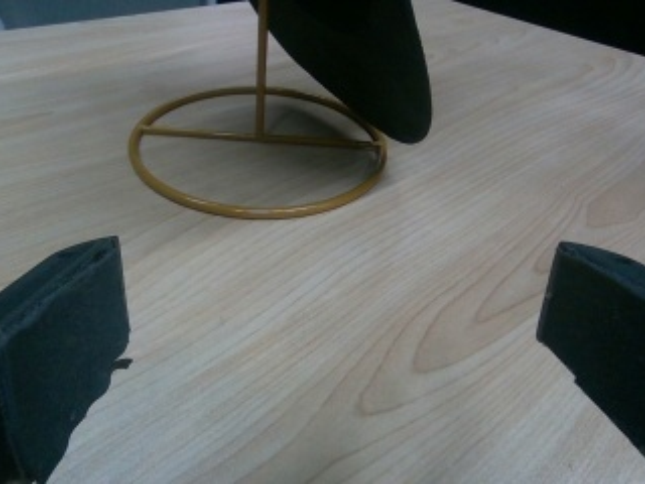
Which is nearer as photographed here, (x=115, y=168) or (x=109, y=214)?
(x=109, y=214)

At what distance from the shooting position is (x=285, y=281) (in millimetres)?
190

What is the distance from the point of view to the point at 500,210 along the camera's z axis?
0.811ft

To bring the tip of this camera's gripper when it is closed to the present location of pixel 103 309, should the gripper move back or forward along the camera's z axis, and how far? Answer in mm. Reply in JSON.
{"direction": "back", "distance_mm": 35}

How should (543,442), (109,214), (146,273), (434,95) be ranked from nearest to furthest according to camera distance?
(543,442) < (146,273) < (109,214) < (434,95)

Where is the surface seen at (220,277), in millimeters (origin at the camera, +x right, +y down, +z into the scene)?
(-44, 15, 188)

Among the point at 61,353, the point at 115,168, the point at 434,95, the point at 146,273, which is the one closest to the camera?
the point at 61,353

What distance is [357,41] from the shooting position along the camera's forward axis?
0.191 m

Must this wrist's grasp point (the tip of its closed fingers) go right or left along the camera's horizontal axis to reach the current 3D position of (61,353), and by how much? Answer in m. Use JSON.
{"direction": "left", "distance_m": 0.043}

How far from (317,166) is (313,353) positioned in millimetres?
132

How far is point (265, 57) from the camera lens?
0.793 ft

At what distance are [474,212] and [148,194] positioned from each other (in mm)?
176

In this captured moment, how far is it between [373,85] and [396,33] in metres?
0.025

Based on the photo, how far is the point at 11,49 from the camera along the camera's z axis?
0.363 m

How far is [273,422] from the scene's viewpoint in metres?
0.142

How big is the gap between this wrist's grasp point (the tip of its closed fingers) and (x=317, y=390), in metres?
0.059

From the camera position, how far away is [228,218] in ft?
0.716

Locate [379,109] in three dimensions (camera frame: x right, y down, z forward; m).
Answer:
(0.028, -0.064, 0.215)

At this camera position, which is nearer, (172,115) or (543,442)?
(543,442)

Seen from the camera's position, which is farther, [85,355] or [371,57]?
[371,57]

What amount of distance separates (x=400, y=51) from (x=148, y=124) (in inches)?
6.74

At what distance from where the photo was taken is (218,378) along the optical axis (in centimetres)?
15.1

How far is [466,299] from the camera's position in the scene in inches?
7.61

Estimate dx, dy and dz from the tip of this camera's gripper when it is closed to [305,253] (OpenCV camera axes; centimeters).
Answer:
(-1.0, -0.2, 9.1)

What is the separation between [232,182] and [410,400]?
0.148 m

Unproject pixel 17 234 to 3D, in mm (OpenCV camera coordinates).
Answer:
(-143, -3, 194)
